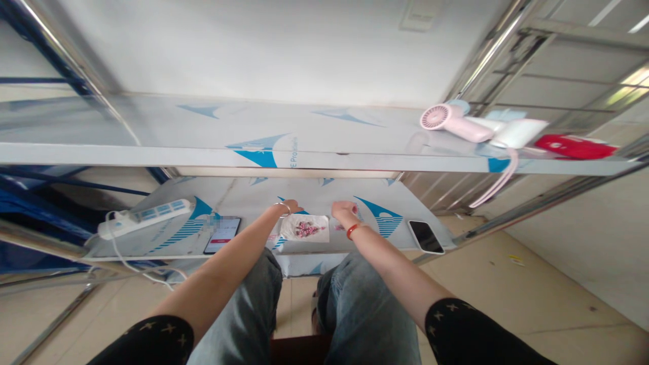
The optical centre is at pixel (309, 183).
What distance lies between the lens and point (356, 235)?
34.5 centimetres

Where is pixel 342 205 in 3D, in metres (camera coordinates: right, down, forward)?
(0.100, 0.088, 0.493)

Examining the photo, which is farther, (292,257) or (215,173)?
(292,257)

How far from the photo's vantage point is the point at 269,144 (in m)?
0.21

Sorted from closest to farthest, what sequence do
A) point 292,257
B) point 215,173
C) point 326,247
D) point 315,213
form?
1. point 326,247
2. point 315,213
3. point 215,173
4. point 292,257

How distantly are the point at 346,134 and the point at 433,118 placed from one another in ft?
0.61

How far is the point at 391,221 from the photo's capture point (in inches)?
25.06

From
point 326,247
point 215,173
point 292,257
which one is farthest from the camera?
point 292,257

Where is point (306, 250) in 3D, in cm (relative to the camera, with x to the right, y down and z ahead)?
(-1.2, 28.7, 51.8)

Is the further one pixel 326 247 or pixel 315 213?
pixel 315 213

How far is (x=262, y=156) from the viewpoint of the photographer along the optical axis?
0.20 meters

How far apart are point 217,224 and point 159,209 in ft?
0.73

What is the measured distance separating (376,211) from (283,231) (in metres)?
0.39

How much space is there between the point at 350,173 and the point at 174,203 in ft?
2.69

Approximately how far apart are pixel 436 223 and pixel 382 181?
34.7 centimetres

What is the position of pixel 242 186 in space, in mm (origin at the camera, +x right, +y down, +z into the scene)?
(-323, 20, 776)

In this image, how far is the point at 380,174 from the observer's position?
0.91m

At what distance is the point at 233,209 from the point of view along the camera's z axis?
0.65 meters

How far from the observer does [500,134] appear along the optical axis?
27.3 centimetres

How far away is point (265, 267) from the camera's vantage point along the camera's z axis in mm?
314

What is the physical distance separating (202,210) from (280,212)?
0.42 metres

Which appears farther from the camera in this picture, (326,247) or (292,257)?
(292,257)

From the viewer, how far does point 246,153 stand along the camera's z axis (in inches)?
7.86
